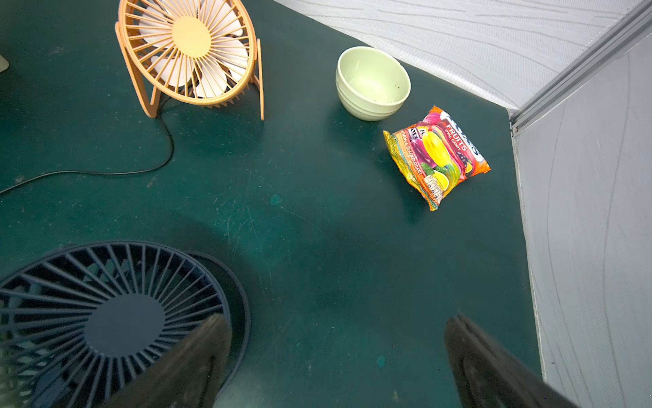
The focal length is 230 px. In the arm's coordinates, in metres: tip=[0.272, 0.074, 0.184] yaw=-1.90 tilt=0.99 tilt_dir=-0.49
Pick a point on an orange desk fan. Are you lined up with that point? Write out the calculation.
Orange desk fan: pixel (191, 46)
Going straight down, the gripper lands at: (295, 332)
Offset right in the picture ≈ -0.150 m
Offset up in the picture ≈ 0.266 m
Picture right, in the arm's axes = (cos(yaw), sin(yaw)) = (cos(-1.90), sin(-1.90)) = (-0.323, -0.946)
Picture up, in the arm's axes = (-sin(yaw), cos(yaw)) = (0.946, -0.323)
Move = offset right · picture right + offset up · picture up = -0.150 · (-0.323, -0.946) + 0.266 · (0.946, -0.323) = (0.300, 0.056) m
New position = tip + move = (0.272, 0.074) + (0.300, 0.056) = (0.572, 0.130) m
Length of the move = √(0.300² + 0.056²) = 0.305 m
Lined up (within 0.02 m)? 0.305 ≥ 0.02, so no
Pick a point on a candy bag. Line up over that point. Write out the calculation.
Candy bag: pixel (435, 156)
Going straight down, the gripper lands at: (295, 332)
Offset right in the picture ≈ 0.182 m
Offset up in the picture ≈ 0.212 m
Picture right, in the arm's axes = (cos(yaw), sin(yaw)) = (cos(-1.90), sin(-1.90)) = (-0.323, -0.946)
Picture up, in the arm's axes = (-sin(yaw), cos(yaw)) = (0.946, -0.323)
Move = offset right · picture right + offset up · picture up = 0.182 · (-0.323, -0.946) + 0.212 · (0.946, -0.323) = (0.142, -0.241) m
New position = tip + move = (0.272, 0.074) + (0.142, -0.241) = (0.414, -0.167) m
Length of the move = √(0.142² + (-0.241)²) = 0.280 m
Lined up before moving (within 0.02 m)? 0.280 ≥ 0.02, so no
